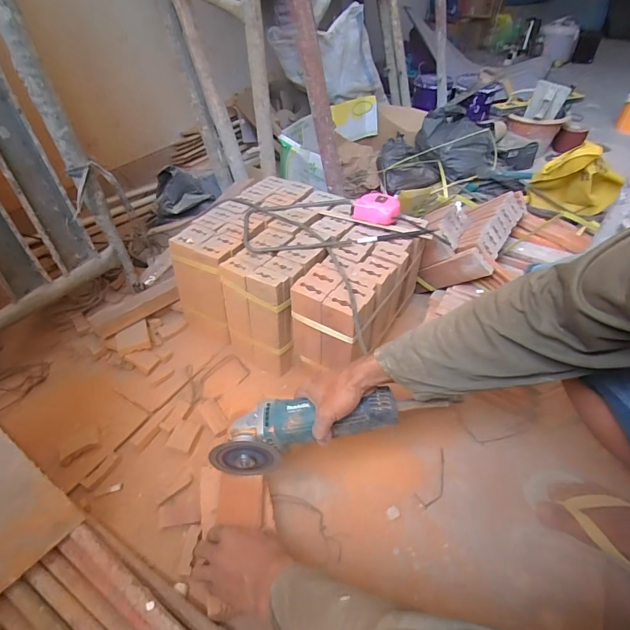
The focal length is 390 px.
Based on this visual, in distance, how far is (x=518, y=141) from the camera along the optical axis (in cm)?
148.7

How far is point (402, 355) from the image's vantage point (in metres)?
0.490

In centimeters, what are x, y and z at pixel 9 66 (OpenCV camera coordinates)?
(-49.6, -40.4, 61.8)

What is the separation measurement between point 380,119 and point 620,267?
4.410 ft

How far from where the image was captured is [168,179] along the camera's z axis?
112.2 centimetres

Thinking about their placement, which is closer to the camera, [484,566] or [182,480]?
[484,566]

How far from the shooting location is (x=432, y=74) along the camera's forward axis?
5.722 feet

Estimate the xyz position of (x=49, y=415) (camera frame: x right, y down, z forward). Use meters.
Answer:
(-0.488, 0.183, 0.732)

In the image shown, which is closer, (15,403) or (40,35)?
(15,403)

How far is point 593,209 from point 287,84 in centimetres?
120.2

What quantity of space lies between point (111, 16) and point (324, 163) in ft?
2.303

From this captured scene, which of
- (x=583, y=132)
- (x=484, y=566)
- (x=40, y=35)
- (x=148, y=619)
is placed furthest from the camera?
(x=583, y=132)

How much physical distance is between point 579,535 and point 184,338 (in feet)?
2.564

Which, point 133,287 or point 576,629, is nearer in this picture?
point 576,629

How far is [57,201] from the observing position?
74.7 cm

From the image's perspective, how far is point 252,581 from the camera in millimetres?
438

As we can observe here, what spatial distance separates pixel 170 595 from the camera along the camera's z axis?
52.1 cm

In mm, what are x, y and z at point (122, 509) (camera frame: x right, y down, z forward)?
(-304, 305, 636)

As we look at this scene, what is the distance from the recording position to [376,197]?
0.815 metres

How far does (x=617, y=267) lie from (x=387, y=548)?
491mm

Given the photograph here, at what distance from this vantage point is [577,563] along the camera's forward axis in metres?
0.573

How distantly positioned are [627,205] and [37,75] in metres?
1.086

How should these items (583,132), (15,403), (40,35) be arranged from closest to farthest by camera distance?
(15,403)
(40,35)
(583,132)
